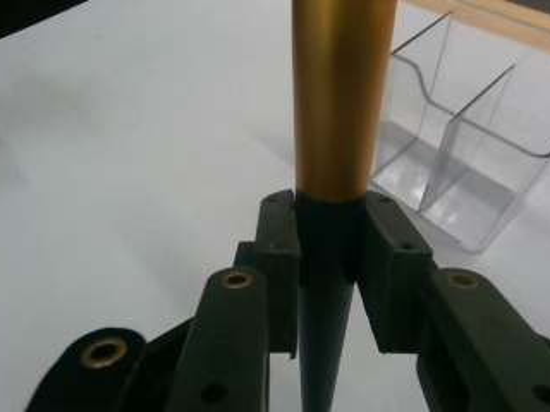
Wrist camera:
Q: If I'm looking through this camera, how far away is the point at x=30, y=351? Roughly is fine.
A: 0.22 metres
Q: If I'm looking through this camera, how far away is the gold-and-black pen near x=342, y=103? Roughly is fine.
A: 0.07 metres
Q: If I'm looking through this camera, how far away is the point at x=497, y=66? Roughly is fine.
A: 0.20 metres
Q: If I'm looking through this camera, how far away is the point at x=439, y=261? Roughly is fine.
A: 0.22 metres
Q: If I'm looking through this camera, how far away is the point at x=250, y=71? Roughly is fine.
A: 0.35 metres
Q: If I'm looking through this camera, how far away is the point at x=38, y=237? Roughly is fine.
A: 0.27 metres
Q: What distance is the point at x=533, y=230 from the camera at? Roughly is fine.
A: 0.22 metres
